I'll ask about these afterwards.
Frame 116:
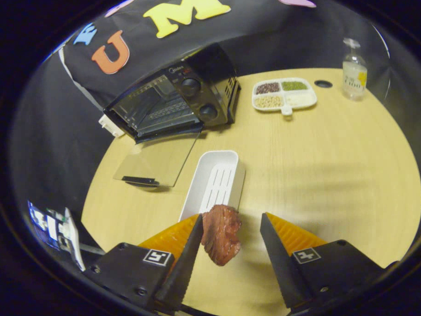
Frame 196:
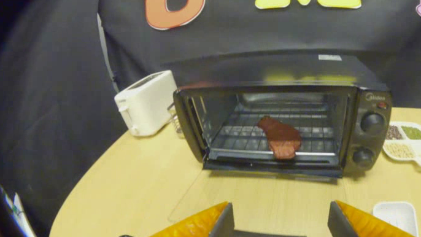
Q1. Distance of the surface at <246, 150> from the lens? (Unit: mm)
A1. 371 millimetres.

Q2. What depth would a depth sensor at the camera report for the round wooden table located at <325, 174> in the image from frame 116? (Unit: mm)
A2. 176 millimetres.

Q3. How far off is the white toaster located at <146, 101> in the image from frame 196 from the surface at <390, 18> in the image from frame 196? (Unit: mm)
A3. 849 millimetres.

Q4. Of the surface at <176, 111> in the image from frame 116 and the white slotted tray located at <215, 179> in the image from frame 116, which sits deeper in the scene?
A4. The surface at <176, 111> in the image from frame 116.

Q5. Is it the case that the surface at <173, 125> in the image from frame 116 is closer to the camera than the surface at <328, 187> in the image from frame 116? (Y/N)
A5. N.

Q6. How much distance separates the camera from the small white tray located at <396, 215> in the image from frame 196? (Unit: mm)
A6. 154 millimetres.

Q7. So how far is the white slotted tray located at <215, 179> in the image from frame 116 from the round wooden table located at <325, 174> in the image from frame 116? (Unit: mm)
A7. 186 millimetres.

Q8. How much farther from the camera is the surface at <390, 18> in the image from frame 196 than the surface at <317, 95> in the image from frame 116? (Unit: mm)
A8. 98 millimetres.

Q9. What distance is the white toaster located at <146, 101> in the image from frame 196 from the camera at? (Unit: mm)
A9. 579 millimetres.

